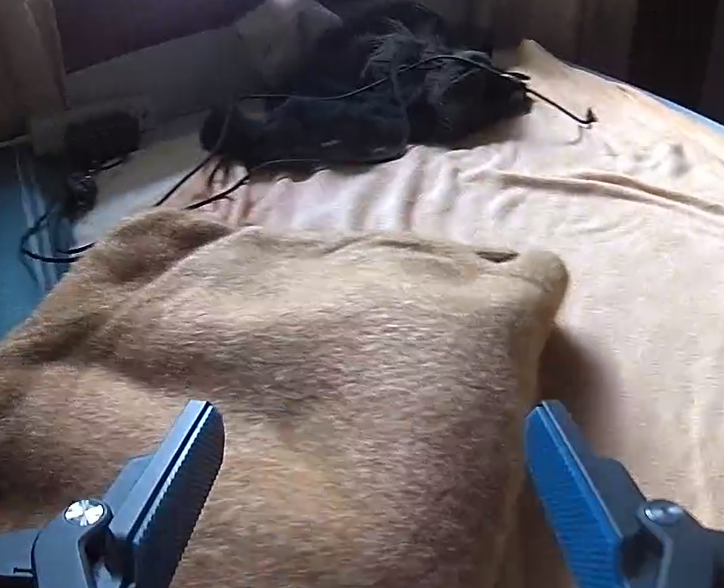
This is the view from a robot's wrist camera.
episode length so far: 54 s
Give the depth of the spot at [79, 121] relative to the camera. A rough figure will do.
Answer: About 56 centimeters
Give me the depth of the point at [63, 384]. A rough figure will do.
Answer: About 20 centimeters
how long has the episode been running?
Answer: 54 s
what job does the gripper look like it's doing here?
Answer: It seems to be handling or folding a blanket on a bed.
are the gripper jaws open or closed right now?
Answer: open
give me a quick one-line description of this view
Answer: A gripper with two blue jaws is over a folded tan-brown fleece blanket on a surface with a pale peach cover, with a dark pile and black cables behind it.
